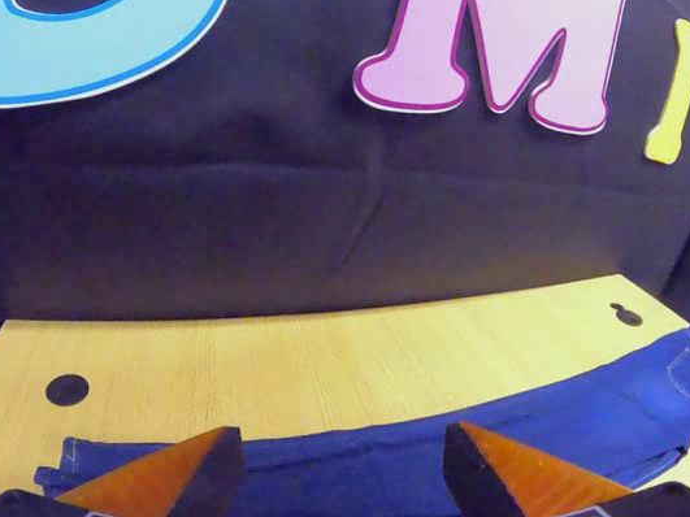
From the viewpoint of this photo, the table at <316, 353> is 20 inches away.
From the viewpoint of this photo, the jeans at <420, 470> is 14 inches away.
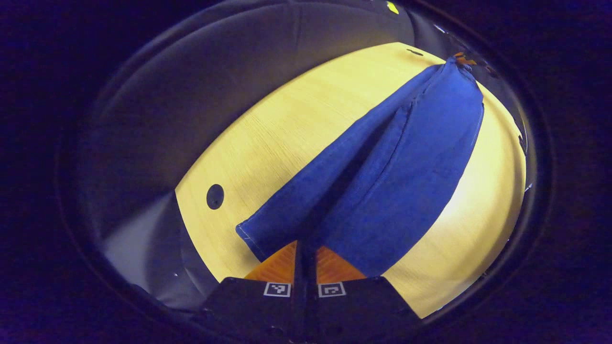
From the viewpoint of this photo, the cuffs at <267, 234> is 8 inches away.
From the viewpoint of this photo, the jeans at <382, 162> is 8 inches away.
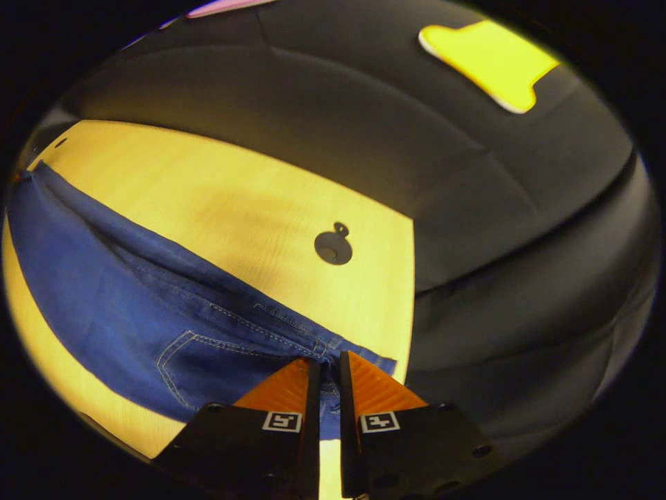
From the viewpoint of this photo, the surface at <162, 304> is 5 inches away.
From the viewpoint of this photo, the stitched back pocket at <209, 361> is 4 inches away.
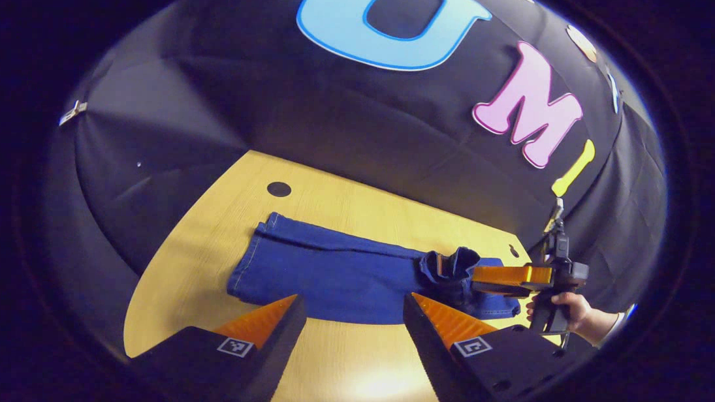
From the viewpoint of this photo, the surface at <423, 325> is 4 inches away.
From the viewpoint of this photo, the surface at <255, 74> is 13 inches away.
